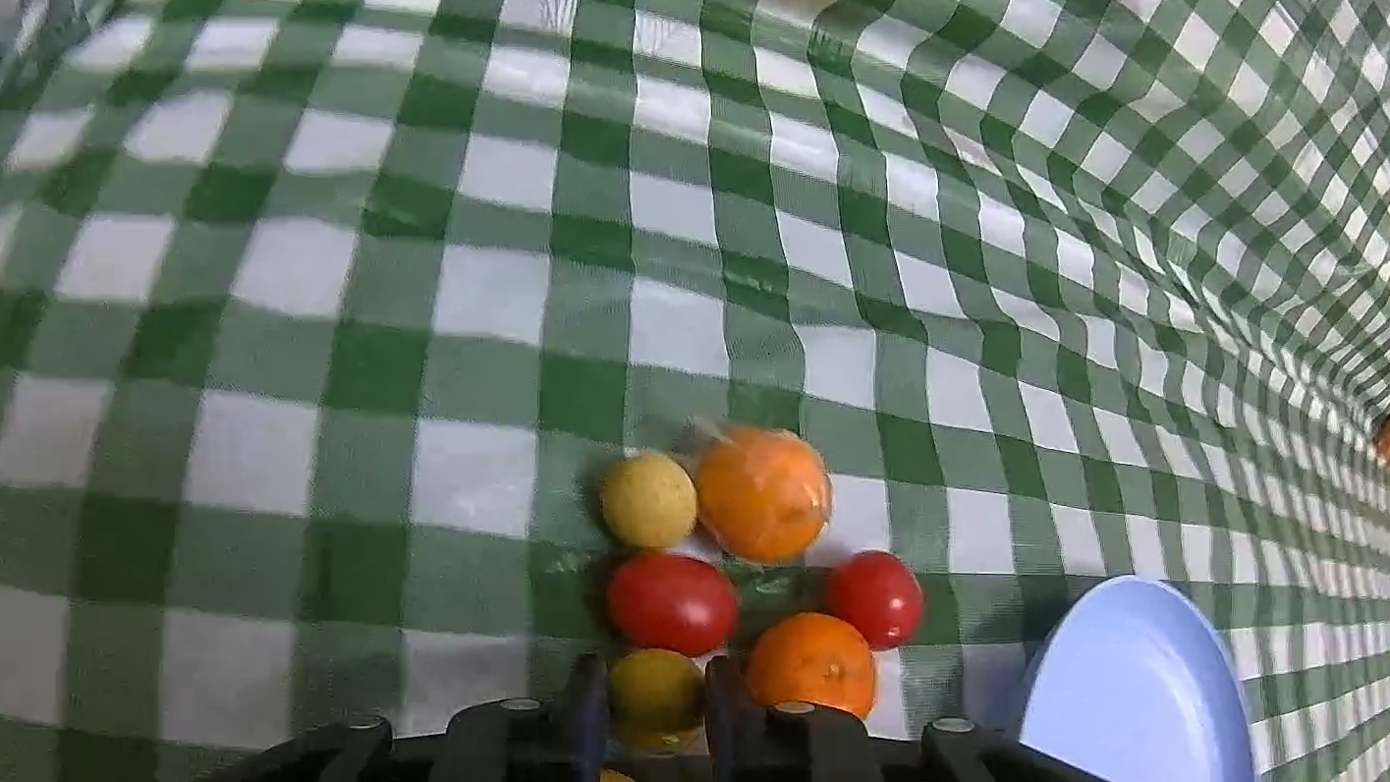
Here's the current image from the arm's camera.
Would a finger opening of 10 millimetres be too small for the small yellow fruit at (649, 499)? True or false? true
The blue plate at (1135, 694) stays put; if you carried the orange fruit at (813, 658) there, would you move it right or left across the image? right
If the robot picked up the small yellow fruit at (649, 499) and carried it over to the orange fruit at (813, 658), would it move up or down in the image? down
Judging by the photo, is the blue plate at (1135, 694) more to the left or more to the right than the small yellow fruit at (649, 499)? right
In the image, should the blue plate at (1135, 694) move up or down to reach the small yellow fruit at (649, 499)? up
